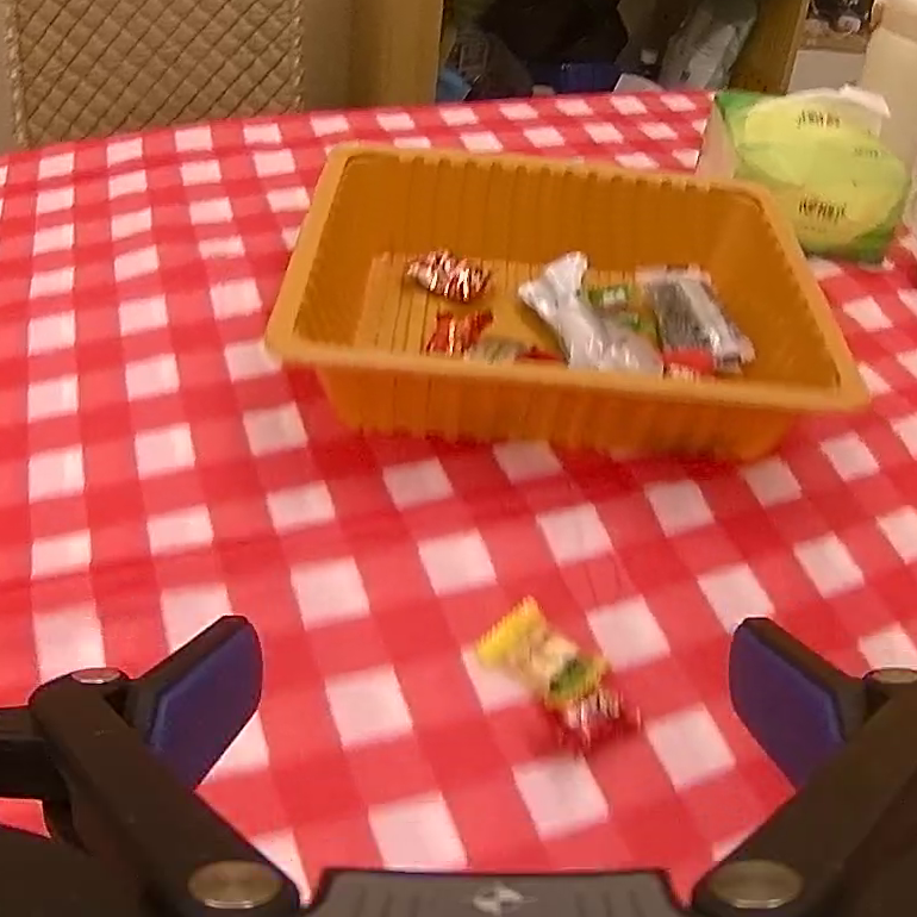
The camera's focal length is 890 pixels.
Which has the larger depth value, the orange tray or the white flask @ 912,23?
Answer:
the white flask
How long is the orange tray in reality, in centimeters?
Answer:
about 27.3 cm
